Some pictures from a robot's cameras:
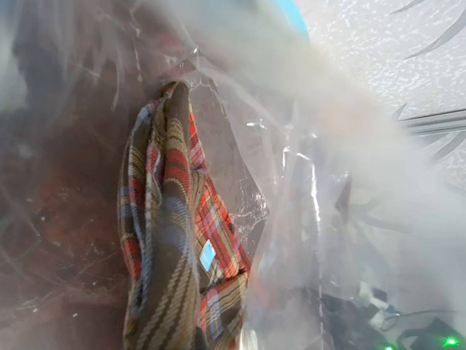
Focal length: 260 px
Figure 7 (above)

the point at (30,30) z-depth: 0.167 m.
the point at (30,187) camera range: 0.159 m.
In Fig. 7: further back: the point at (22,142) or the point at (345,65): The point at (345,65).
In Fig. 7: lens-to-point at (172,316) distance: 0.076 m.
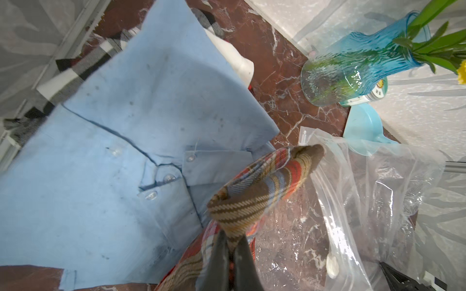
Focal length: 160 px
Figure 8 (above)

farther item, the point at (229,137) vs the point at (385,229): The point at (385,229).
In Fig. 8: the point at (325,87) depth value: 0.391 m.
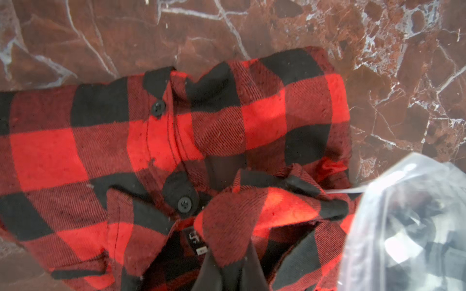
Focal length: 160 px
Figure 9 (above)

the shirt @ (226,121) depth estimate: 0.117 m.
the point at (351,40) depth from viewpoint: 0.165 m.
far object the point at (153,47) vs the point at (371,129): The point at (371,129).
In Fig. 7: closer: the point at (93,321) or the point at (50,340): The point at (50,340).
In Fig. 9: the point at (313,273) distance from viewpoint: 0.114 m.
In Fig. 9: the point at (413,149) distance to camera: 0.211 m.
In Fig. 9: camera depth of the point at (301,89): 0.116 m.
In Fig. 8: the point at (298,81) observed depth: 0.422 m.
